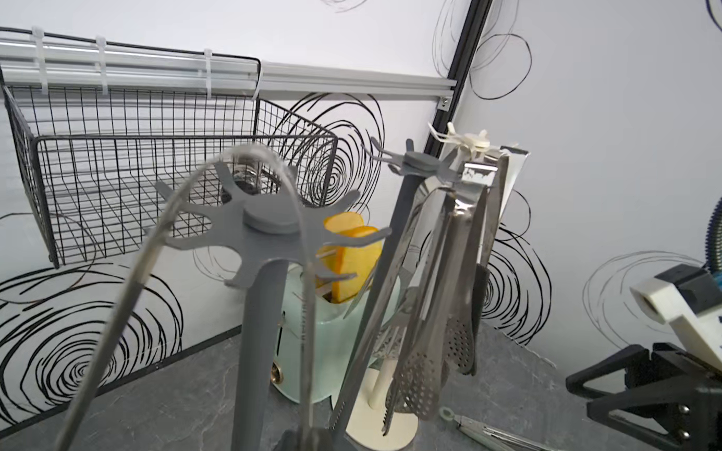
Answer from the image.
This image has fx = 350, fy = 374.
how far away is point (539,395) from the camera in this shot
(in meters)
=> ~0.68 meters
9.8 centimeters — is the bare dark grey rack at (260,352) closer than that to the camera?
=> no
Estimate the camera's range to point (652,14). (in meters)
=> ~0.64 meters
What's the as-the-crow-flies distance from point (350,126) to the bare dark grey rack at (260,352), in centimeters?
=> ~54 centimeters
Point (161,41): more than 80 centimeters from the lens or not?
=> no
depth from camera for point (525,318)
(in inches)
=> ~33 inches
